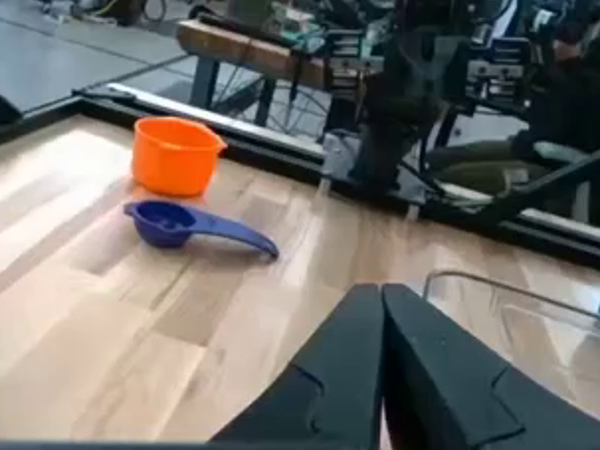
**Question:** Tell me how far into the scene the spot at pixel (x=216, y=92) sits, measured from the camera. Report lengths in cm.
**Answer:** 210.8 centimeters

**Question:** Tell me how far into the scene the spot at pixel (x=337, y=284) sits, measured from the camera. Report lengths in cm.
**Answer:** 54.9 centimeters

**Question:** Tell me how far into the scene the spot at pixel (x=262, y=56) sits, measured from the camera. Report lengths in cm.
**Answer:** 177.1 centimeters

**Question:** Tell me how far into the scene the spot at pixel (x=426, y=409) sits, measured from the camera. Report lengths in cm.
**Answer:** 7.5 centimeters

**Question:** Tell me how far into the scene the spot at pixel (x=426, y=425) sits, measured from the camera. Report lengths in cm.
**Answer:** 7.6 centimeters

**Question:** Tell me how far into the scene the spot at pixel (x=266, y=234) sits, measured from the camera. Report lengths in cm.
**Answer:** 60.8 centimeters

